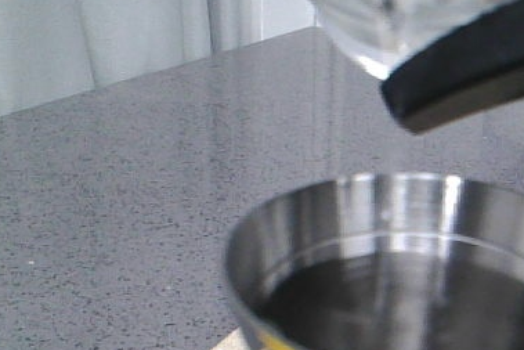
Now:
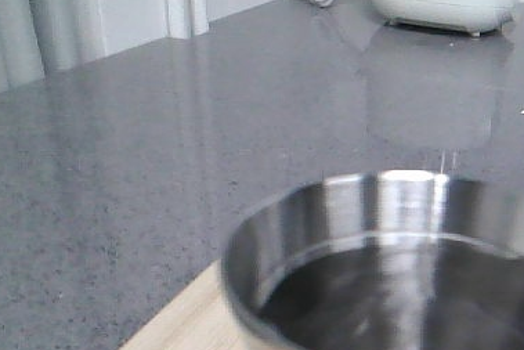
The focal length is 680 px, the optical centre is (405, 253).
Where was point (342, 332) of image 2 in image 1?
moved
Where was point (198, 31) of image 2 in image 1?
hidden
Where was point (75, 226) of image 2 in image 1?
[246, 179]
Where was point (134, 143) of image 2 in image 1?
[290, 116]
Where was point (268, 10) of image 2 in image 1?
hidden
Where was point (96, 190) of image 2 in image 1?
[261, 152]
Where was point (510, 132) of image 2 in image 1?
out of view
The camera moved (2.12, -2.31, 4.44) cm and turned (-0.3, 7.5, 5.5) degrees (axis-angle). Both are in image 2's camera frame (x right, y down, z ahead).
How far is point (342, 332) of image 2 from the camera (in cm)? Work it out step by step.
Match in image 1: it moved, so can't triangulate
Depth ≈ 9.6 cm
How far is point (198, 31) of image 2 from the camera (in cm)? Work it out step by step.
Match in image 1: hidden, so can't triangulate
Depth ≈ 83.9 cm
